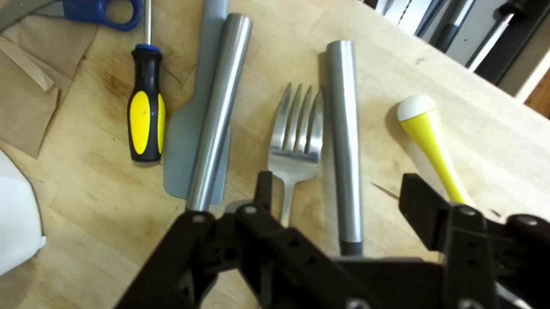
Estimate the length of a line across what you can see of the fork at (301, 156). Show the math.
True size: about 4.0 cm
Opposite edges: (269, 151), (319, 160)
Apparent size = sqrt((319 - 269)^2 + (160 - 151)^2) = 51 px
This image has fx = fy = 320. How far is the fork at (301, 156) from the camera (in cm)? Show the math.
Distance = focal length * true size / apparent size = 320 * 4.0 / 51 = 25.1 cm
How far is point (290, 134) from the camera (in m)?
0.25
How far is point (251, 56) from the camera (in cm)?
26.3
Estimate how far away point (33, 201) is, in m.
0.28
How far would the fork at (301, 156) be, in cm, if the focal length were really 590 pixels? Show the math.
Distance = focal length * true size / apparent size = 590 * 4.0 / 51 = 46.3 cm
